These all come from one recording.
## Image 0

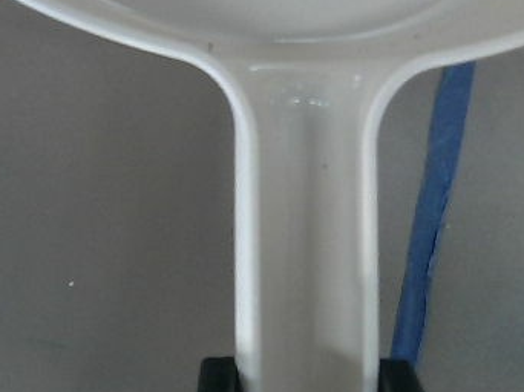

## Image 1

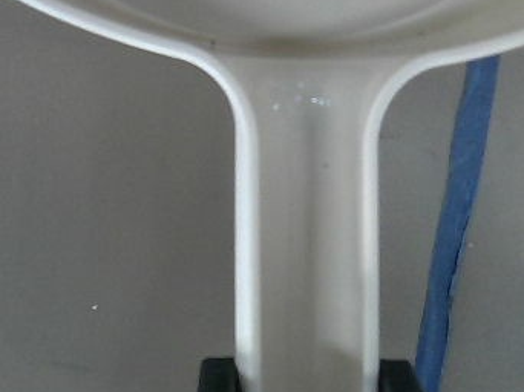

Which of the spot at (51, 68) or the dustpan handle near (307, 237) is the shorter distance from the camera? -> The dustpan handle near (307, 237).
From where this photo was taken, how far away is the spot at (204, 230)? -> 23 cm.
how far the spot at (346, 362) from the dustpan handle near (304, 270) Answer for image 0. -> 2 cm.
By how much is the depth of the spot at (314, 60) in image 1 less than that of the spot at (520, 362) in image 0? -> 9 cm.
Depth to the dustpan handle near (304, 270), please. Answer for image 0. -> 16 cm.
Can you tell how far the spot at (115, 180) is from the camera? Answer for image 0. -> 22 cm.
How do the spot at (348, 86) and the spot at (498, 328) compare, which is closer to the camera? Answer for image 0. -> The spot at (348, 86).
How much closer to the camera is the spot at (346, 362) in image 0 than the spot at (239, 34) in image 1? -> 3 cm.
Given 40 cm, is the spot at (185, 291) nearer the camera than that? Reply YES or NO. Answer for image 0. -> YES.
